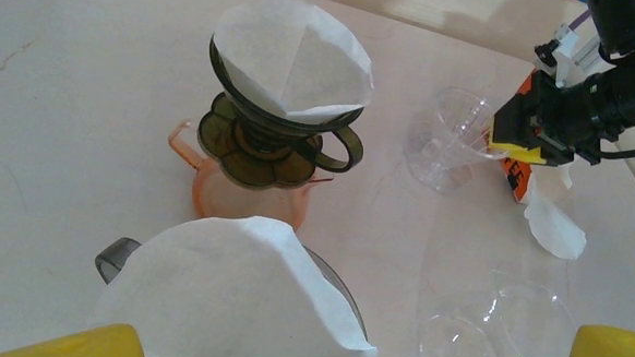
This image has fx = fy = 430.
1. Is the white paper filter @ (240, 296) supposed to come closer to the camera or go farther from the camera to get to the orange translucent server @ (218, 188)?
farther
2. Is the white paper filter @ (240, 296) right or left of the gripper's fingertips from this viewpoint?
left
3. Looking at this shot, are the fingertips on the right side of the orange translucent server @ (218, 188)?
Yes.
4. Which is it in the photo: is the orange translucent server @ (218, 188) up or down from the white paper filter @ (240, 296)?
up
